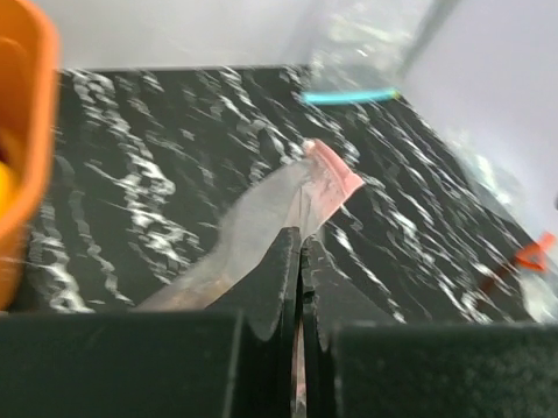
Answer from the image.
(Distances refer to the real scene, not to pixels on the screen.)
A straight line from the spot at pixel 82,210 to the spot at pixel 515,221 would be 69.6 cm long.
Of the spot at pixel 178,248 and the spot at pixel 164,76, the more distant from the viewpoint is the spot at pixel 164,76.
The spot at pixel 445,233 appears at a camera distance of 68.3 cm.
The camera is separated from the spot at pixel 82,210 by 47.1 cm.
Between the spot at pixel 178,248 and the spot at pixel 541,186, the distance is 66.8 cm.
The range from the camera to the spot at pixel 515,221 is 78.5 cm.
